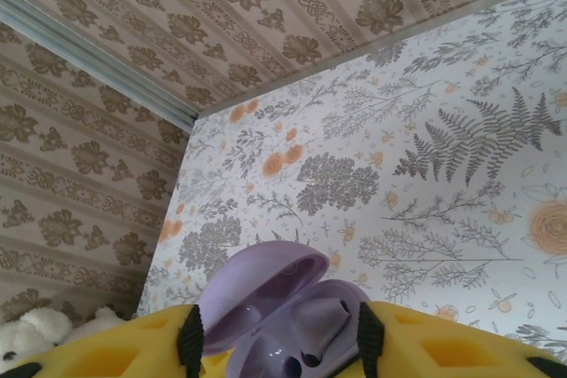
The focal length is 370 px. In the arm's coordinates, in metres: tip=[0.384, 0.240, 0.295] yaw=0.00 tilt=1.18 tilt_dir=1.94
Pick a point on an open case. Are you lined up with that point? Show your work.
Open case: pixel (274, 372)
Spot straight below the gripper: (307, 326)
Offset right in the image ≈ -0.014 m
Offset up in the image ≈ -0.010 m
Image right, in the arm's axes = (cos(yaw), sin(yaw)) = (cos(0.00), sin(0.00)) = (1.000, 0.000)
Image up, in the arm's axes = (-sin(yaw), cos(yaw)) = (0.000, 1.000)
Move = offset right × image right + offset up × image up = -0.014 × (1.000, 0.000) + (-0.010) × (0.000, 1.000) = (-0.014, -0.010) m
Target = tip + move = (0.384, 0.240) + (-0.014, -0.010) = (0.370, 0.230) m
Distance to move = √((-0.014)² + (-0.010)²) = 0.017 m
Lined up (within 0.02 m)? 0.017 < 0.02, so yes
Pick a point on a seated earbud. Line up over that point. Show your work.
Seated earbud: pixel (325, 320)
Spot straight below the gripper: (307, 326)
Offset right in the image ≈ 0.004 m
Offset up in the image ≈ 0.002 m
Image right, in the arm's axes = (cos(yaw), sin(yaw)) = (cos(0.00), sin(0.00)) = (1.000, 0.000)
Image up, in the arm's axes = (-sin(yaw), cos(yaw)) = (0.000, 1.000)
Move = offset right × image right + offset up × image up = 0.004 × (1.000, 0.000) + 0.002 × (0.000, 1.000) = (0.004, 0.002) m
Target = tip + move = (0.384, 0.240) + (0.004, 0.002) = (0.388, 0.242) m
Distance to move = √(0.004² + 0.002²) = 0.004 m
Lined up before moving (within 0.02 m)? 0.004 < 0.02, so yes
